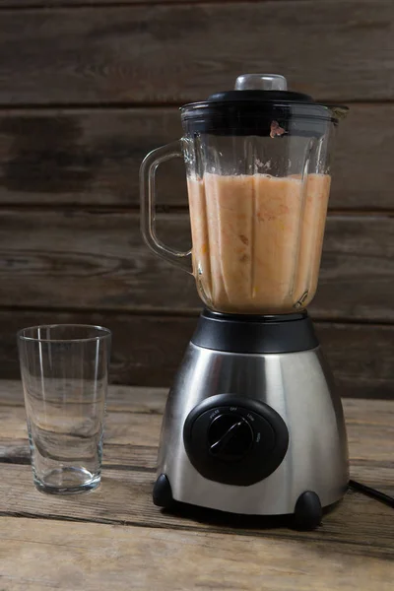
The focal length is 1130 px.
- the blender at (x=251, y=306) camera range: 100.5 cm
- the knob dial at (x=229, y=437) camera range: 95.9 cm
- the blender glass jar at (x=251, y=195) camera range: 98.4 cm
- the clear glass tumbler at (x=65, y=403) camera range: 103.2 cm
